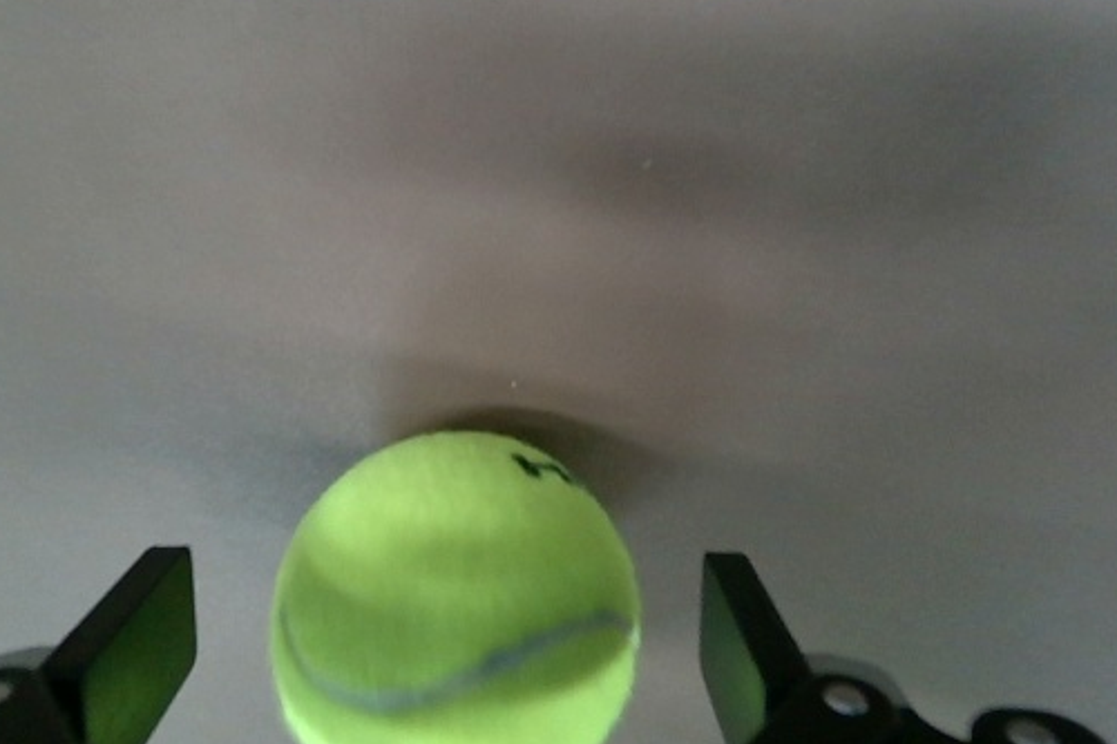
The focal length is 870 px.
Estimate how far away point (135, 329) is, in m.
0.150
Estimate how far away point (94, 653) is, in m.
0.116
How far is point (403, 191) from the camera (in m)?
0.132
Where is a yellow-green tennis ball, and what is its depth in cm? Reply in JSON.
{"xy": [454, 622], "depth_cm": 12.3}
